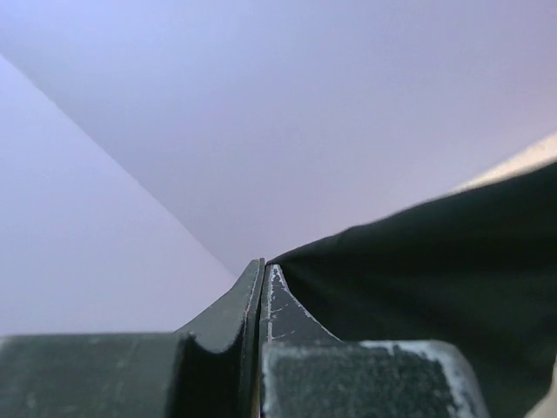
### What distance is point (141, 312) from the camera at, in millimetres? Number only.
516

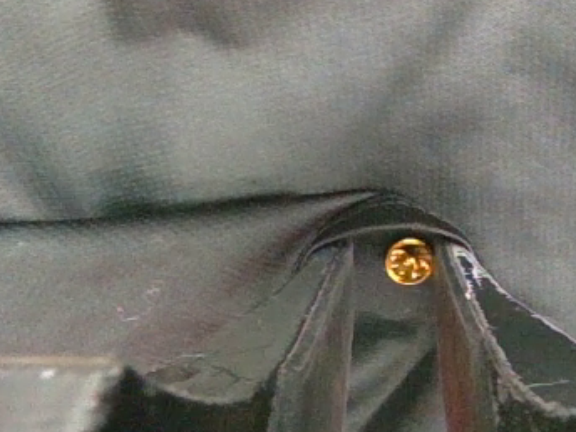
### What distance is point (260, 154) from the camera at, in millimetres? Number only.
143

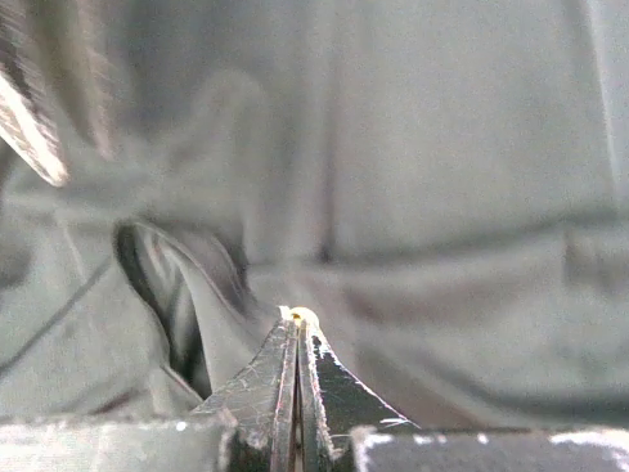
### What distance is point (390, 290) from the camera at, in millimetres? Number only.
198

